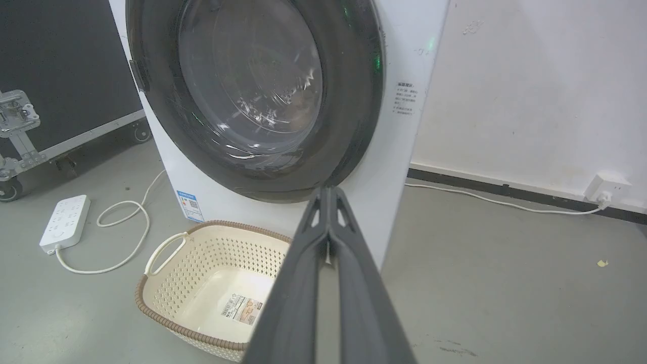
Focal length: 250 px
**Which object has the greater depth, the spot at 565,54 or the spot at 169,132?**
The spot at 565,54 is more distant.

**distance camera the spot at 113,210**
Close to 84.4 centimetres.

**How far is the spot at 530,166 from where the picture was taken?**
84.0 centimetres from the camera.

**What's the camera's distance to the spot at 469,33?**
Maybe 70.9 centimetres.

